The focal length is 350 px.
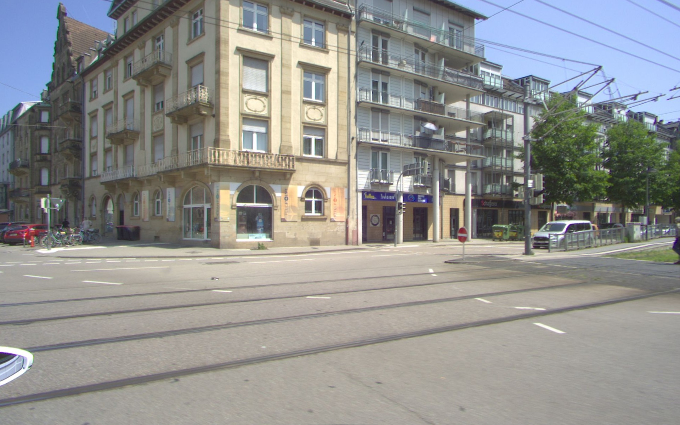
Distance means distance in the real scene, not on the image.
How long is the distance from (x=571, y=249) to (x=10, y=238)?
37150 millimetres

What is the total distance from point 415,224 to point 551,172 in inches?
517

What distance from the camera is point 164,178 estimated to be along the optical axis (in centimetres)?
2287

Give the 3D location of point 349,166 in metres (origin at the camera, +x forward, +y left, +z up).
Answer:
(24.11, -0.64, 3.47)

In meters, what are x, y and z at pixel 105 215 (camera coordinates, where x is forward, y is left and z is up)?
(31.78, 21.47, 0.33)

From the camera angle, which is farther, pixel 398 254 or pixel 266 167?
pixel 266 167

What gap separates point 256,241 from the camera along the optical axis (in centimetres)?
2119

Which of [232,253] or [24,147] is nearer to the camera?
[232,253]

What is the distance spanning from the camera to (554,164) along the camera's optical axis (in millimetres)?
32647

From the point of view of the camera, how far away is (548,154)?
32.4m

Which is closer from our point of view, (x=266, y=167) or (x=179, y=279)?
(x=179, y=279)

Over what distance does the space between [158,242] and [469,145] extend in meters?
25.1

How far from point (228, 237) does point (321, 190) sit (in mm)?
6684

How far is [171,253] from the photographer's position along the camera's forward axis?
1799 cm

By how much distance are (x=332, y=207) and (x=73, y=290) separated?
1692cm

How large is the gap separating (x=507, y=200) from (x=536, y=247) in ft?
56.6

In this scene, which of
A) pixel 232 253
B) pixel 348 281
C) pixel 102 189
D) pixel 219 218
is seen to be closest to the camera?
pixel 348 281

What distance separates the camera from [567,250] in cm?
1881

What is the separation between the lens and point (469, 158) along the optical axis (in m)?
29.7

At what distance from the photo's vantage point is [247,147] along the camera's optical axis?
21.6 meters

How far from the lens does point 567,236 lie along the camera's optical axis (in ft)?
61.8

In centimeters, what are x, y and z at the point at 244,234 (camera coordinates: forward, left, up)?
(2136, 587, -92)

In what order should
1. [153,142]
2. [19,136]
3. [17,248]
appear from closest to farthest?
[17,248] → [153,142] → [19,136]
